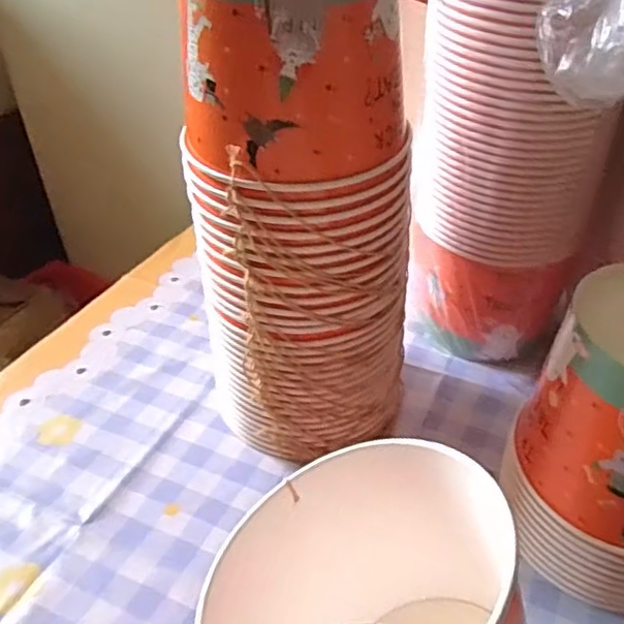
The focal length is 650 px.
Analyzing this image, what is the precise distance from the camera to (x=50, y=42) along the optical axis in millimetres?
1077

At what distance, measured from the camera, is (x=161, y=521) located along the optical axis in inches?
20.65

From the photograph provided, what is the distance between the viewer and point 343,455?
0.402 metres

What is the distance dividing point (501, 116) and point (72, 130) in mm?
901

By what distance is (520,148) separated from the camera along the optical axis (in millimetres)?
493

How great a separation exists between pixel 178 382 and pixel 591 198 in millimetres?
420

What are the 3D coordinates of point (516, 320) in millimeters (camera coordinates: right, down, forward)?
(200, 8, 618)

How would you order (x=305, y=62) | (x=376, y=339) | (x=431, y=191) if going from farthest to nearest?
(x=431, y=191) > (x=376, y=339) > (x=305, y=62)

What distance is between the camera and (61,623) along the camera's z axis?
46.5 centimetres

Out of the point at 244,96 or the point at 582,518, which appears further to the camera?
the point at 582,518

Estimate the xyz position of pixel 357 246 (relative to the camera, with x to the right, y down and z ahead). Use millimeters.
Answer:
(33, -46, 448)

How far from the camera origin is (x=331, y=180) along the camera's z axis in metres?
0.418

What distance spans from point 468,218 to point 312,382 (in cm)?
19.7

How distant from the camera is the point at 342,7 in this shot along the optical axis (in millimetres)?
362

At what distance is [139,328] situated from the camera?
71.8cm

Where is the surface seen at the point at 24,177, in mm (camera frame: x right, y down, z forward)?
(-541, -257, 1274)

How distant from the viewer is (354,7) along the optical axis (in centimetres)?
36.5

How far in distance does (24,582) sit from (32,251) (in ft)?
3.199

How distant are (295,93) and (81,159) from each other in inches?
36.35

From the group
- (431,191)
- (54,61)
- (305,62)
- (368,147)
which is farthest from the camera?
(54,61)

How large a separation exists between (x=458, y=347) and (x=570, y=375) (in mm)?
257

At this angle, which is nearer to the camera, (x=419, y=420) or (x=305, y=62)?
(x=305, y=62)

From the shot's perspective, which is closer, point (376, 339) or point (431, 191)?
point (376, 339)
